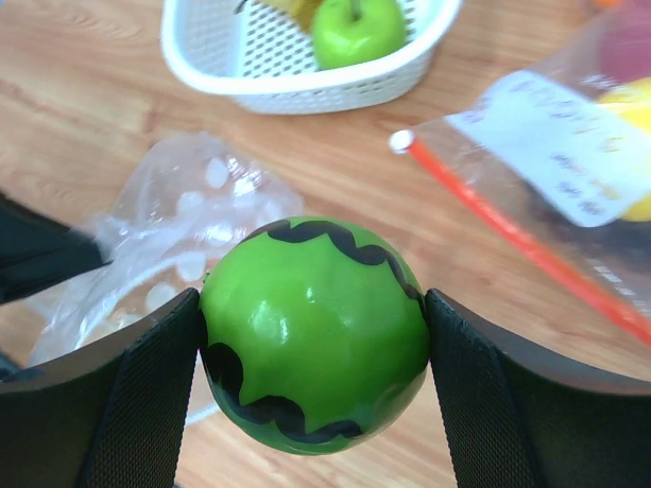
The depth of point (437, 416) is 12.0 inches.
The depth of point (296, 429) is 4.5 inches.
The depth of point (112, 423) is 3.2 inches.
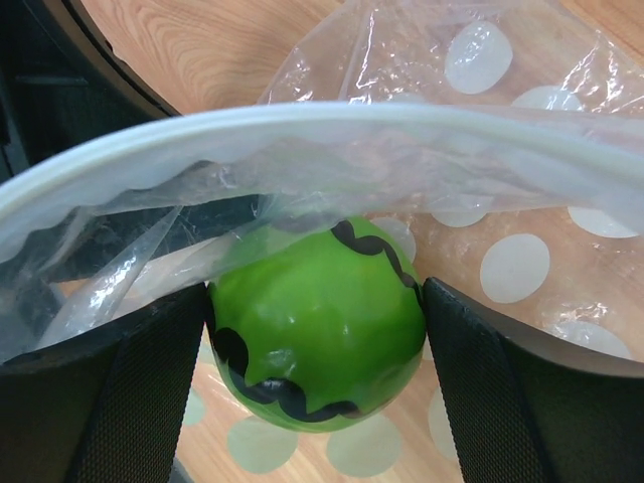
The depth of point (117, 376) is 3.3 inches.
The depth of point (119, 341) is 3.5 inches.
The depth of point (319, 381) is 4.7 inches.
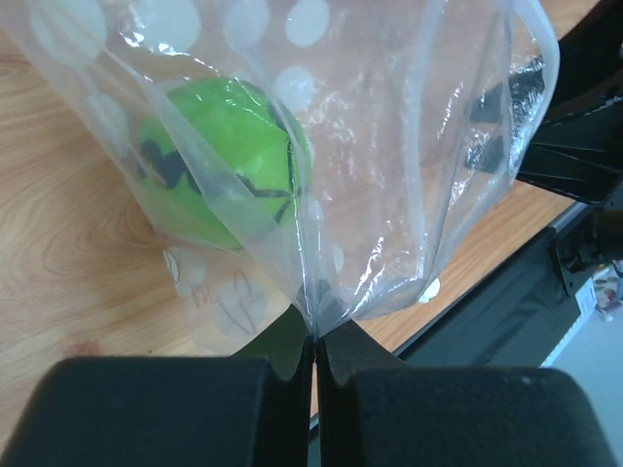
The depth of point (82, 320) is 7.6 inches.
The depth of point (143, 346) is 8.1 inches.
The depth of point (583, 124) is 7.4 inches.
